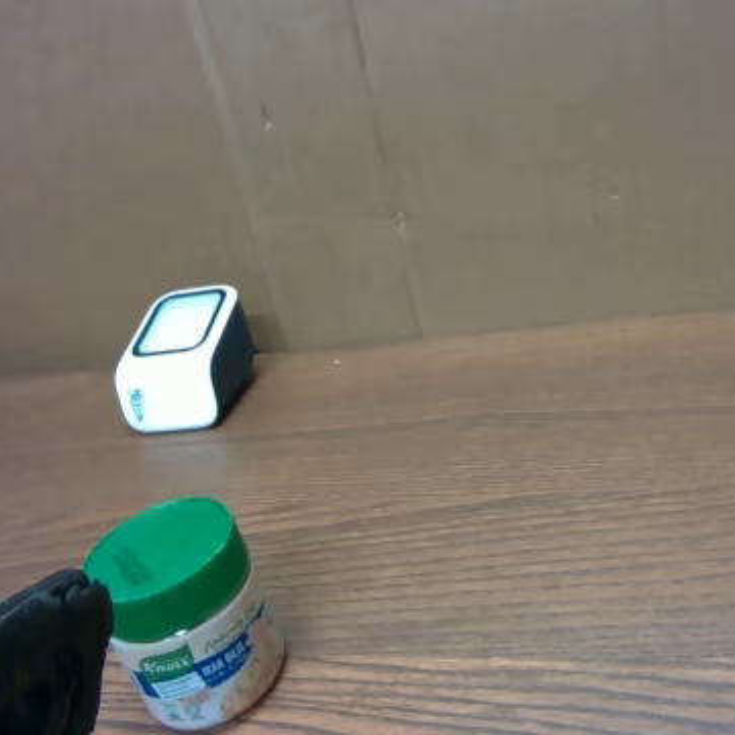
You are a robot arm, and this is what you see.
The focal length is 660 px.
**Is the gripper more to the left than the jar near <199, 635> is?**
No

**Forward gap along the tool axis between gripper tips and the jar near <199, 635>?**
12.9 centimeters

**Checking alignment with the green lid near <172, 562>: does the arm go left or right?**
Left

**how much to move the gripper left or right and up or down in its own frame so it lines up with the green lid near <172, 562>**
Left: 11.8 centimeters, down: 12.0 centimeters

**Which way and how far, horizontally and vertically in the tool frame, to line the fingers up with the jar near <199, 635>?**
Left: 10.5 centimeters, down: 14.5 centimeters

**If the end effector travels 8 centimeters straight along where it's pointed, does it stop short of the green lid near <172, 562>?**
Yes

